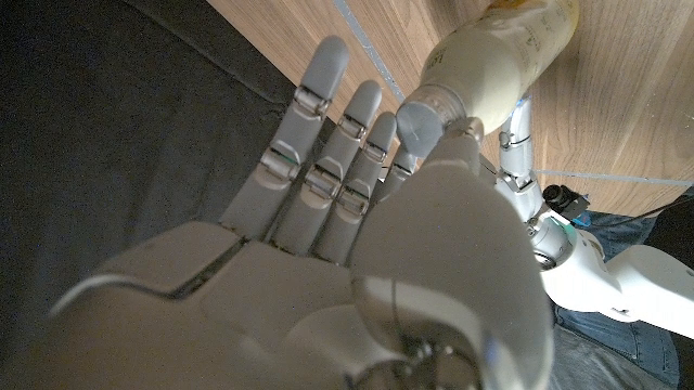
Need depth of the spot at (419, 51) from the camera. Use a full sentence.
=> The image puts the spot at (419, 51) at a depth of 395 mm.
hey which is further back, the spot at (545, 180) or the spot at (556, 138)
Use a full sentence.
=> For the spot at (545, 180) versus the spot at (556, 138), the deeper object is the spot at (545, 180).
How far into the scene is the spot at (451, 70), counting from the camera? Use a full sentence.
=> Seen from the camera, the spot at (451, 70) lies at a depth of 137 mm.
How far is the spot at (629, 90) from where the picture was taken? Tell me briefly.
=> The depth of the spot at (629, 90) is 333 mm.
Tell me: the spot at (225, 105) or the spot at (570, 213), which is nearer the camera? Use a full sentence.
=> Between the spot at (225, 105) and the spot at (570, 213), the one closer to the camera is the spot at (570, 213).
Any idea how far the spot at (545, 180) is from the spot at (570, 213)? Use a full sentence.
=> Between the spot at (545, 180) and the spot at (570, 213), the distance is 463 mm.
